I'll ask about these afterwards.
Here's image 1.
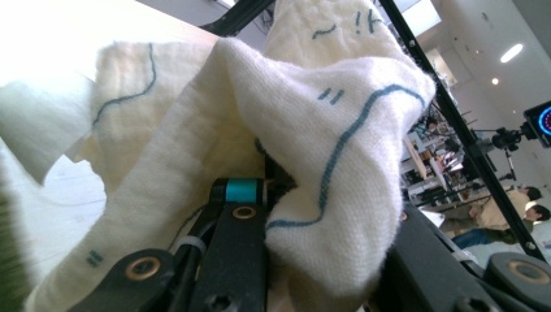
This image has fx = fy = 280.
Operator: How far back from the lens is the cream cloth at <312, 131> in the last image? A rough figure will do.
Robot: 68 mm
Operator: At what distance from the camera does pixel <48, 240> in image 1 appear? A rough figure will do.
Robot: 201 mm
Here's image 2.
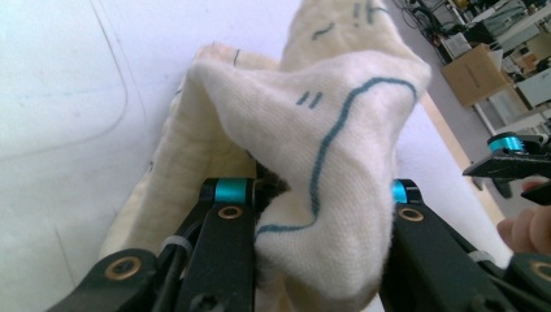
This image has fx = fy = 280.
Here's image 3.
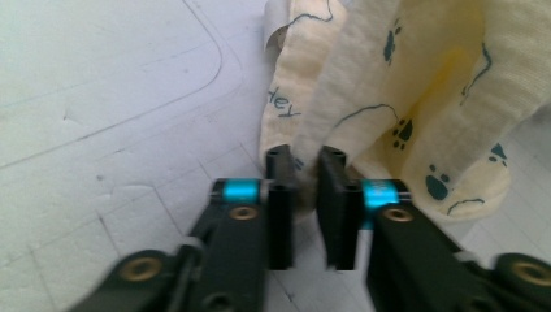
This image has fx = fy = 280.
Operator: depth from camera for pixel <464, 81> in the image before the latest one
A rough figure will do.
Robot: 2541 mm
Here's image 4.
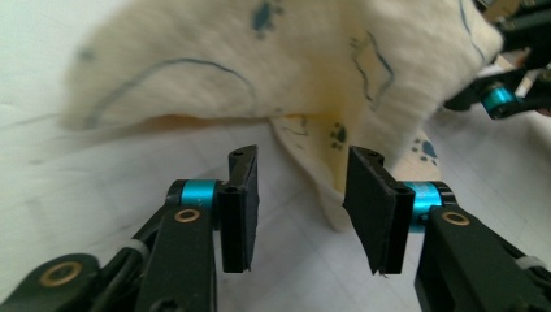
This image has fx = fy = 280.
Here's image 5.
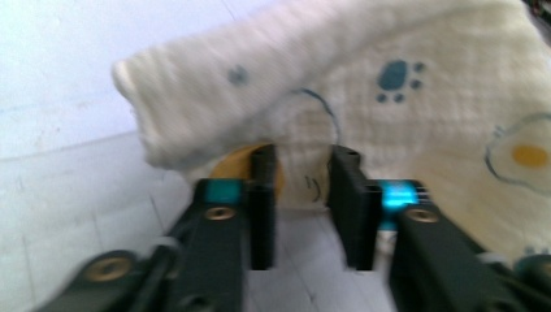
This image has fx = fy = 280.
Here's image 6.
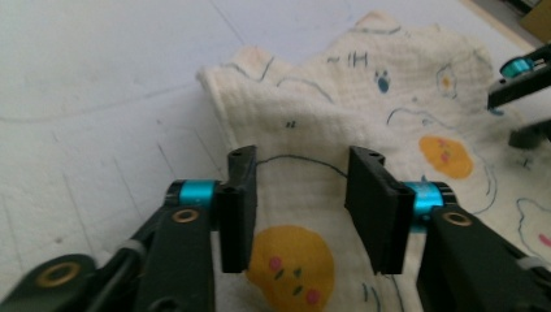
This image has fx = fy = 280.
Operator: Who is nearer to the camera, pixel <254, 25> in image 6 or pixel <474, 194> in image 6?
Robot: pixel <474, 194> in image 6
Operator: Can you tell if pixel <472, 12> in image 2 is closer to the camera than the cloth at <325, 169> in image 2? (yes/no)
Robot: no
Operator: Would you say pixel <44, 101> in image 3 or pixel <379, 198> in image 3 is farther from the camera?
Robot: pixel <44, 101> in image 3
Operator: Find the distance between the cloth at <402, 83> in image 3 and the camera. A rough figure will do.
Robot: 95 mm
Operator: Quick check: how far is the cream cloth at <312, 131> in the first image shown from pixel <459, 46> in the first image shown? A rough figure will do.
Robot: 4669 mm
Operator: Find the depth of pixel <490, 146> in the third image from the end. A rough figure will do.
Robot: 218 mm
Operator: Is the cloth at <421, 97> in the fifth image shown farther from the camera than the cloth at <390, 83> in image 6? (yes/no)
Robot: no
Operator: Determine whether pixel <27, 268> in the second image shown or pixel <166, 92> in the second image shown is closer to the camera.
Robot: pixel <27, 268> in the second image shown
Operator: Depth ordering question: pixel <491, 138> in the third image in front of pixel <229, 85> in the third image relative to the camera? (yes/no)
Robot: yes
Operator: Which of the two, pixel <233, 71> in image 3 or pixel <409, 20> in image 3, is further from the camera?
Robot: pixel <233, 71> in image 3
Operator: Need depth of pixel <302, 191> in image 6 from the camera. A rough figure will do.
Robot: 121 mm
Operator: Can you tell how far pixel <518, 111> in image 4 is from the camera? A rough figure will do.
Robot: 167 mm
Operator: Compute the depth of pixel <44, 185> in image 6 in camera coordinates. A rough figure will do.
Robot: 112 mm
